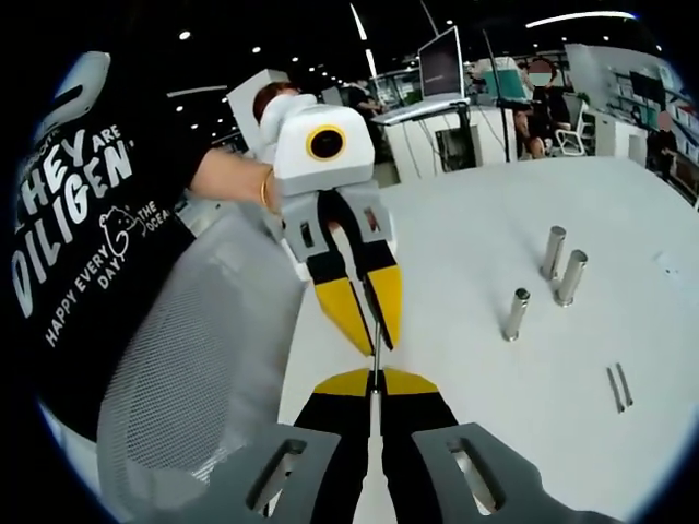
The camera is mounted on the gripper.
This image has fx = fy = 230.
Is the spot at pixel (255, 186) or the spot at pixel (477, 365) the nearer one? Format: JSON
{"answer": "spot at pixel (477, 365)"}
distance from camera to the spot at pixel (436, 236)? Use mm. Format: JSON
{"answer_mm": 347}
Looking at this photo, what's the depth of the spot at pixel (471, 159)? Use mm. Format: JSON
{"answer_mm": 775}
